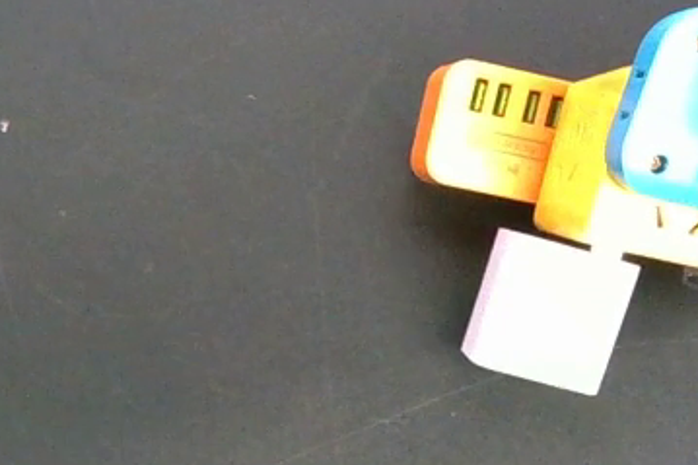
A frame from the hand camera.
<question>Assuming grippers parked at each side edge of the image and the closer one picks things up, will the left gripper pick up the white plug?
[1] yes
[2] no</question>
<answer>[2] no</answer>
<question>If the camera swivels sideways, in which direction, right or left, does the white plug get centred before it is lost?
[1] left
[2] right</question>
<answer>[2] right</answer>
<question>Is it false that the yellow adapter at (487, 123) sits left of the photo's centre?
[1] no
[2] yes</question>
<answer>[2] yes</answer>
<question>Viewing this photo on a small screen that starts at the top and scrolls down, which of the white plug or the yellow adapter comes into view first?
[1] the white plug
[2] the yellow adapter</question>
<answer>[2] the yellow adapter</answer>
